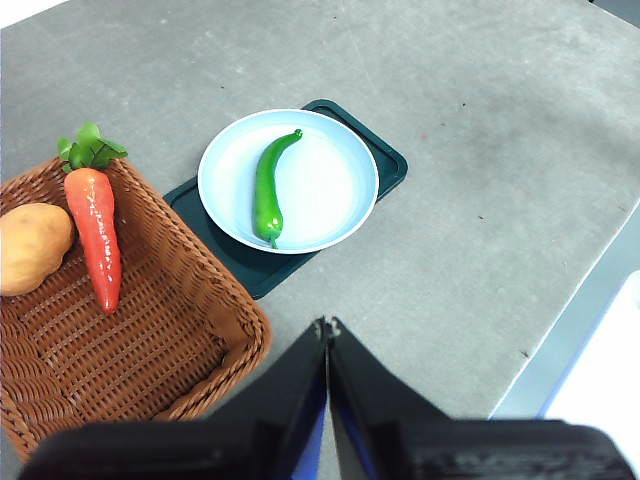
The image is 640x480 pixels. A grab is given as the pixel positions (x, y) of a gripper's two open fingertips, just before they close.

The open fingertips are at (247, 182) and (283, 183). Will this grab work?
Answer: Yes

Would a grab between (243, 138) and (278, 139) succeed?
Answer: No

